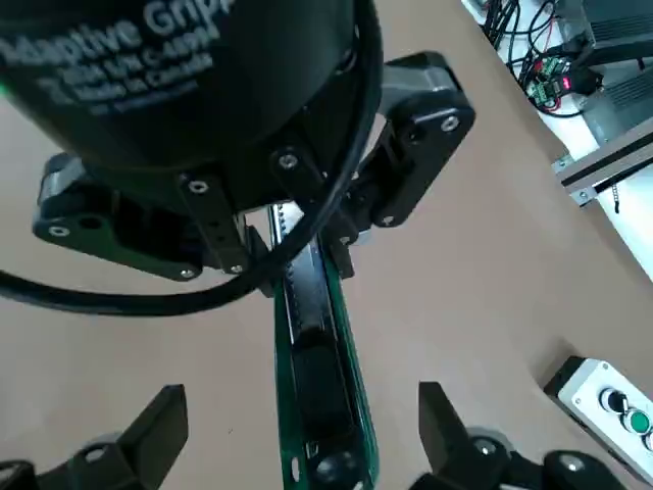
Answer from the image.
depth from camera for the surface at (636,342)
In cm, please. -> approx. 57.1 centimetres
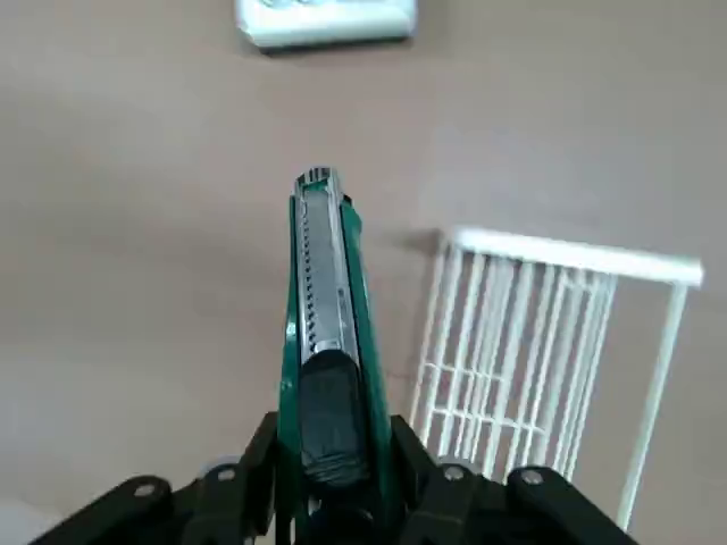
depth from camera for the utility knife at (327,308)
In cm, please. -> approx. 14.2 centimetres
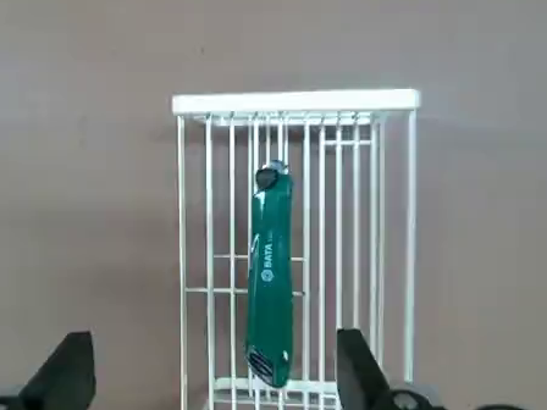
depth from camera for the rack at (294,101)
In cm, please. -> approx. 33.1 centimetres
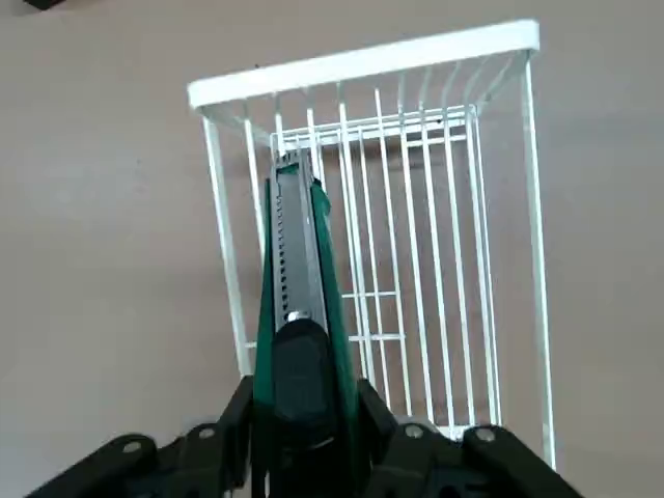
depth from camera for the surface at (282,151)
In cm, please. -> approx. 30.3 centimetres
